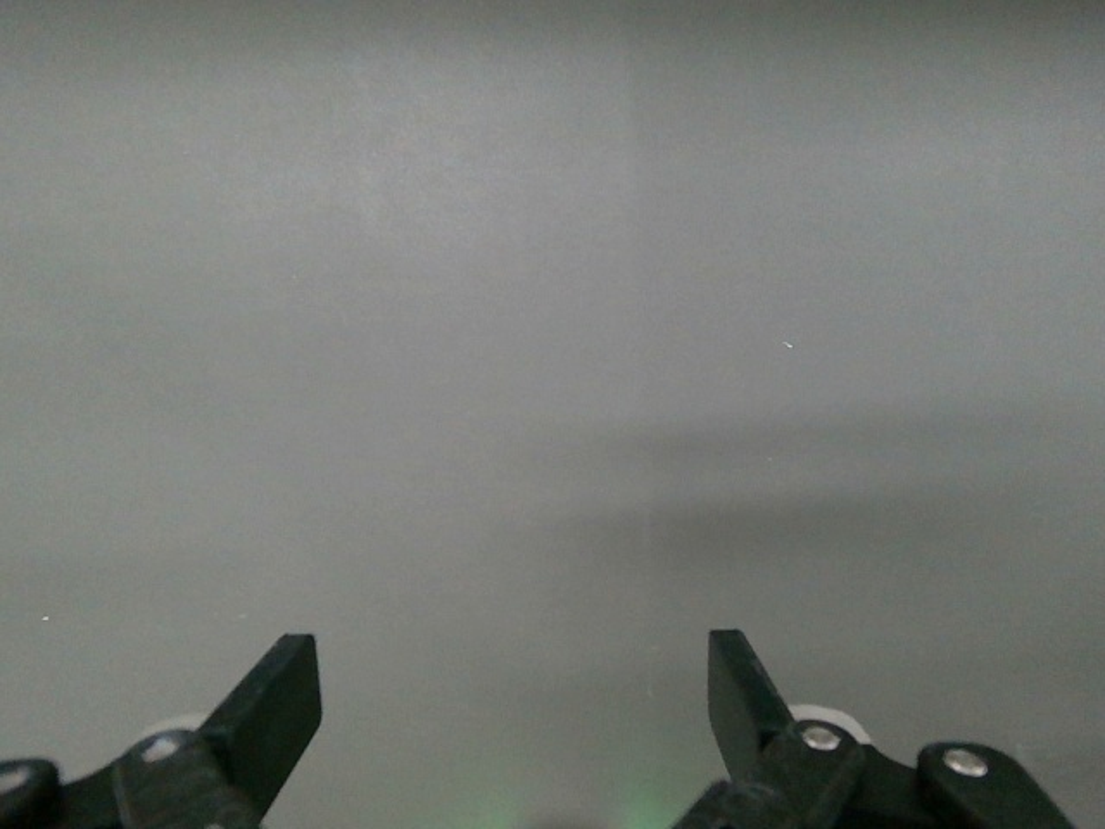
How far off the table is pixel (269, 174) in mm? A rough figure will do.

approximately 0mm

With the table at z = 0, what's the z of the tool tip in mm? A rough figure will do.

approximately 415mm

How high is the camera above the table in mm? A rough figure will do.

approximately 563mm

